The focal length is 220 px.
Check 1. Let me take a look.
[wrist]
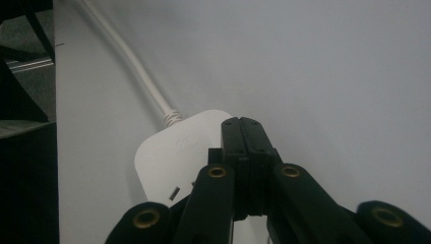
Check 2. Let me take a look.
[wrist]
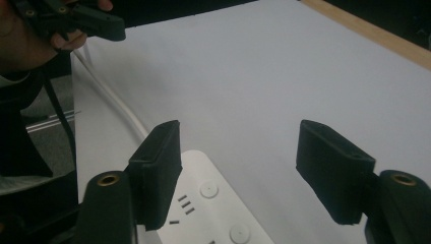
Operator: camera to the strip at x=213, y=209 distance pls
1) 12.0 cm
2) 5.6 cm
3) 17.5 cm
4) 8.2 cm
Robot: 3
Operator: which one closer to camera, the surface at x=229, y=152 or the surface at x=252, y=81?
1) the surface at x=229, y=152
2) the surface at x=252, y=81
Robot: 1
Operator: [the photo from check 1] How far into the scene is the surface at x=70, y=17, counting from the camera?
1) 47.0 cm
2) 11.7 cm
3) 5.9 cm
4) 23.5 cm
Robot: 4
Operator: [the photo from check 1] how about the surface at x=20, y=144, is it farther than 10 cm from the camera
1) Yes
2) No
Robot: 1
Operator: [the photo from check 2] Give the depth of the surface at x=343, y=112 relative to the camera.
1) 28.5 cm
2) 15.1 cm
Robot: 1
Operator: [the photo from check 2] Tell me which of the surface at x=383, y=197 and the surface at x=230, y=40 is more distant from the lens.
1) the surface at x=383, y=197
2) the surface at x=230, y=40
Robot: 2
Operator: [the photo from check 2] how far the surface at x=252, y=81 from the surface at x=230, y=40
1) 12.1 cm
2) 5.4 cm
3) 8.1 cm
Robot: 1
